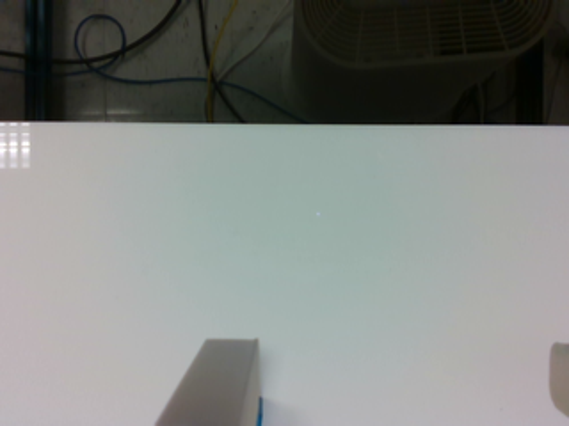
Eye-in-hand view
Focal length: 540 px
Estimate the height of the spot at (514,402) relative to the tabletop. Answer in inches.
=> 0.0
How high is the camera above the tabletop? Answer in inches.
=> 12.9
